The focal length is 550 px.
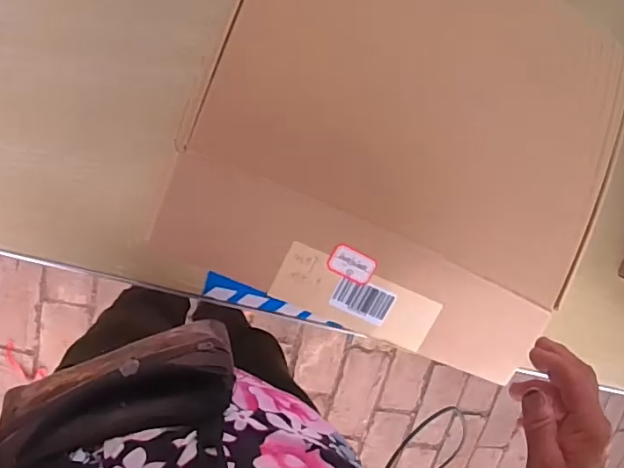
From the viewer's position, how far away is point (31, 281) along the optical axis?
1.147m

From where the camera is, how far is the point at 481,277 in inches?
17.58

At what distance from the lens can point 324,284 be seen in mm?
427

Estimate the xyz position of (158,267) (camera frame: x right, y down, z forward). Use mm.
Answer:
(-129, 28, 443)

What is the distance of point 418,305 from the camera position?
443mm

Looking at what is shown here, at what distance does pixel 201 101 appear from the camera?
0.374 metres

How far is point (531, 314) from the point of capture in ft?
1.540

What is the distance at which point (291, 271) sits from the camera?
0.424m

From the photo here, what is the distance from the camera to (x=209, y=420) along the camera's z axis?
323 millimetres

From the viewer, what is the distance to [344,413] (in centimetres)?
138.6
